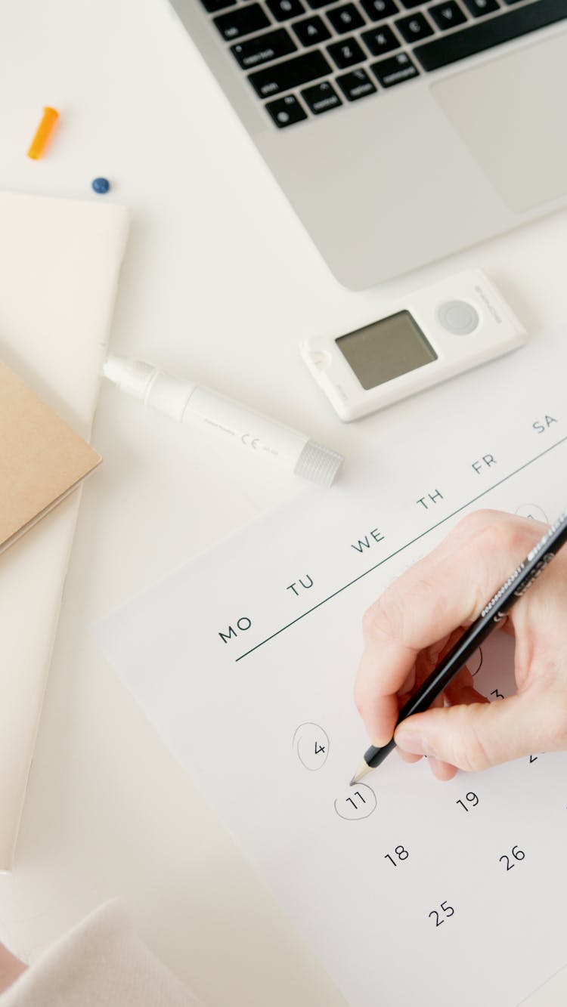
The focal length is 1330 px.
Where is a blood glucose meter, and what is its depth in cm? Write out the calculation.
Position in the image: (414, 345)
Endpoints: (319, 384), (509, 305)
Size in the image = √((509 - 319)² + (384 - 305)²) = 206 px
Physical size ≈ 8.7 cm
Depth = focal length · physical size / size in the image = 1330 · 8.7 / 206 = 56.2 cm
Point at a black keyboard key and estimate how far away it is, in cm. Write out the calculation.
Position in the image: (289, 73)
Endpoints: (252, 85), (327, 61)
Size in the image = √((327 - 252)² + (85 - 61)²) = 79 px
Physical size ≈ 3.5 cm
Depth = focal length · physical size / size in the image = 1330 · 3.5 / 79 = 58.9 cm
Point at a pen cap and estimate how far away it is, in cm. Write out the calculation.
Position in the image: (150, 384)
Endpoints: (105, 362), (187, 403)
Size in the image = √((187 - 105)² + (403 - 362)²) = 92 px
Physical size ≈ 3.7 cm
Depth = focal length · physical size / size in the image = 1330 · 3.7 / 92 = 53.5 cm
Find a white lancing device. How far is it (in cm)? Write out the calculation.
Position in the image: (223, 419)
Endpoints: (106, 362), (336, 471)
Size in the image = √((336 - 106)² + (471 - 362)²) = 255 px
Physical size ≈ 10.4 cm
Depth = focal length · physical size / size in the image = 1330 · 10.4 / 255 = 54.2 cm
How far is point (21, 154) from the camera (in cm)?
58.8
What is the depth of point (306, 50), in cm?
58.7
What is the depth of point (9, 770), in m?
0.50
